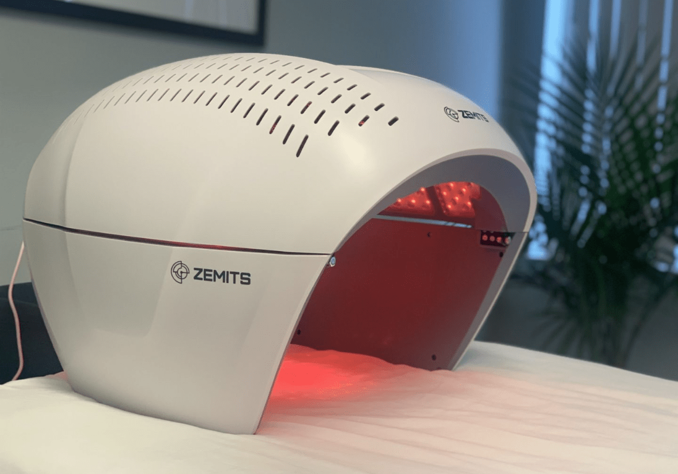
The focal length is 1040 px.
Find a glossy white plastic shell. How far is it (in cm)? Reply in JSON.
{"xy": [232, 212], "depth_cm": 105.1}
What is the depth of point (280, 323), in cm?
106.0
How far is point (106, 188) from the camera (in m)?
1.11
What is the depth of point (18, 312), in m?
1.38
